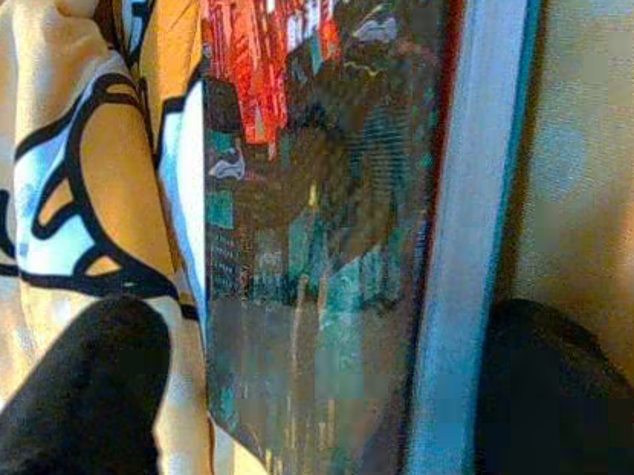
Please determine how far apart the surface at (388,228) and the surface at (110,289) are. Measure in inches. Roughly is fine. Digits only. -> 6
10 inches — is the surface at (110,289) closer than that to the camera? Yes or no? -> Yes
Taking 3.3 inches as the threshold, is the surface at (352,272) beyond it from the camera? Yes or no? -> Yes
the depth at the surface at (454,72), in inches? Roughly is fine. Digits only. -> 3
Please tell me the depth of the surface at (148,318) as seen from the camera. Measure in inches. Roughly is fine. Digits only. -> 4
depth of the surface at (388,228)
Measure in inches. Roughly is fine. Digits only. -> 4
Who's closer to the camera, the surface at (445,455) or the surface at (275,261)? -> surface at (445,455)
I'd like to know the distance between the surface at (148,318) and the surface at (445,455). Measure in inches. Roughly is fine. Digits only. -> 2
